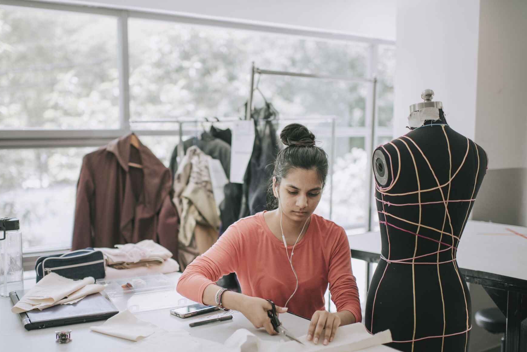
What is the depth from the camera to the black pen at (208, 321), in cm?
139.2
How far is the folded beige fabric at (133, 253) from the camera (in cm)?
205.1
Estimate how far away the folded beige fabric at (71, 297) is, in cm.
159.9
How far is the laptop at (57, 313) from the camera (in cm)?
143.8
